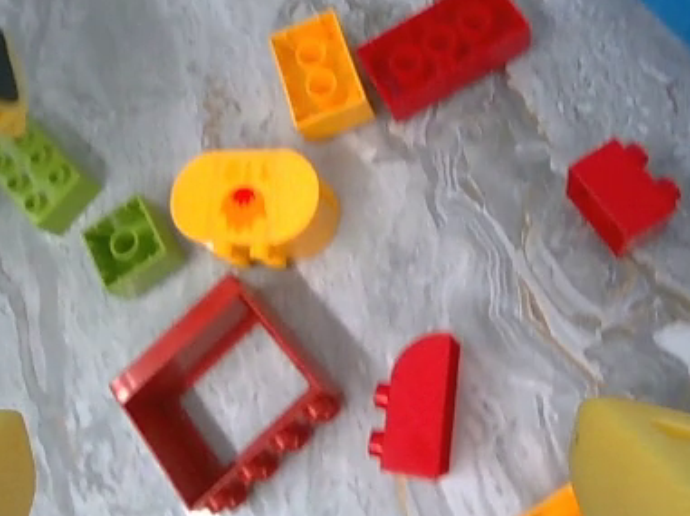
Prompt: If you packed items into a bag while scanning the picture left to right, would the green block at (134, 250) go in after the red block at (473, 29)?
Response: No

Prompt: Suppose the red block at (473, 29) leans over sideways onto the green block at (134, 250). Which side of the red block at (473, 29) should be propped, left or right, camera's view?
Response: Left

